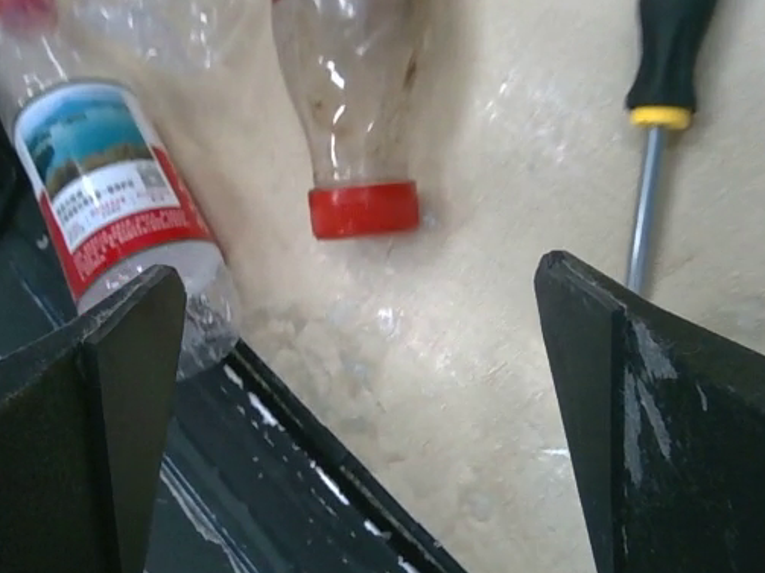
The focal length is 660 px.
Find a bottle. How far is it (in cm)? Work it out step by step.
Position in the image: (120, 212)
Edges: (39, 200), (157, 136)
Span in pixels = √((157 - 39)² + (200 - 136)²) = 134 px
Physical span ≈ 6.2 cm
Depth = focal length · physical span / span in pixels = 660 · 6.2 / 134 = 30.5 cm
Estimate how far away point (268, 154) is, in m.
0.336
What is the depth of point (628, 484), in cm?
9.9
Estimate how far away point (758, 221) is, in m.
0.217
